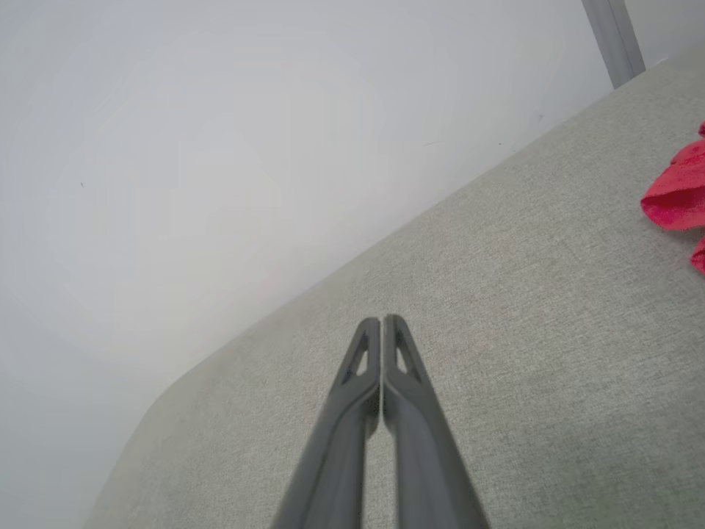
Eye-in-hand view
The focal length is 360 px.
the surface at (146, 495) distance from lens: 42.2 cm
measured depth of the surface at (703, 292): 16.8 cm
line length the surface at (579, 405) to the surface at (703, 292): 8.4 cm
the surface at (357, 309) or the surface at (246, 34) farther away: the surface at (246, 34)
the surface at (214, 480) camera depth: 34.1 cm
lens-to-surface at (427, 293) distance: 30.7 cm
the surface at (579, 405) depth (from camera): 17.4 cm
